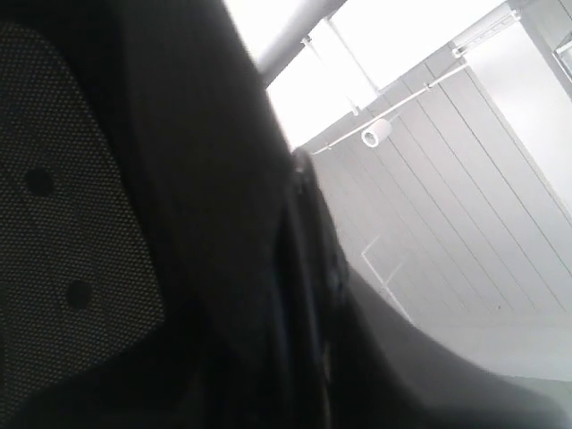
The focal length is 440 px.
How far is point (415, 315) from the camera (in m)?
4.70
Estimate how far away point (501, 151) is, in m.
3.23
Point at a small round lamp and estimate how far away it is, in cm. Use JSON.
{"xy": [375, 134], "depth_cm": 239.8}
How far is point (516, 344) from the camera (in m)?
3.74
